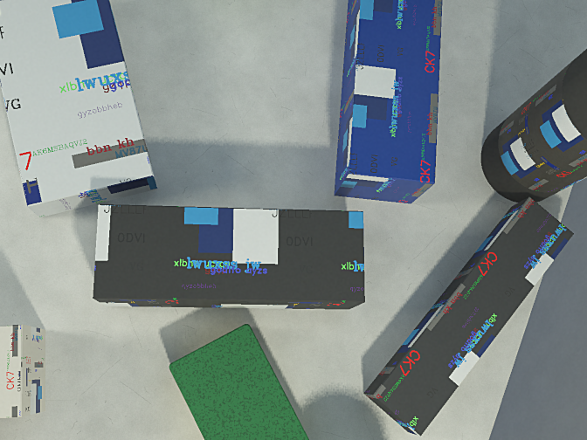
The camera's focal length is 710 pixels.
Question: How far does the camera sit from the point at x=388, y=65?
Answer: 21.9 in.

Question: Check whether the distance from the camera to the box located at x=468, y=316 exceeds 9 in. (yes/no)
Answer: Yes.

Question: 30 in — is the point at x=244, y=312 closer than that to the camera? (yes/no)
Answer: Yes.

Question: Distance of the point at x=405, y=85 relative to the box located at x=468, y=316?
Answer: 7.4 in.

